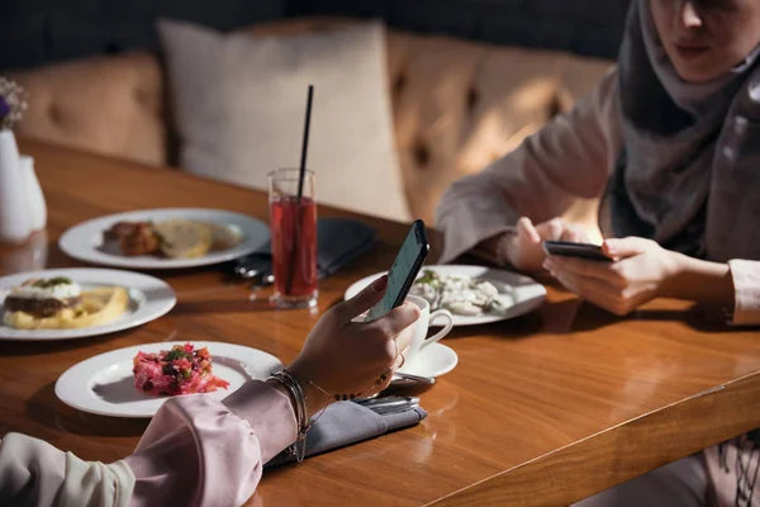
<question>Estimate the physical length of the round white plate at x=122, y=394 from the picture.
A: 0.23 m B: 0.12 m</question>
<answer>A</answer>
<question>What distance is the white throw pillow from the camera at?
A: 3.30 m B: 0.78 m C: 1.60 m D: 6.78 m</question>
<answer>A</answer>
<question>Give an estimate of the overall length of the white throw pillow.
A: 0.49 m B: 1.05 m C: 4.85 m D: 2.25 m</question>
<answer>A</answer>
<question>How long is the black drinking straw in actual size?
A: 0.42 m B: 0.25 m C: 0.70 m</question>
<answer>B</answer>
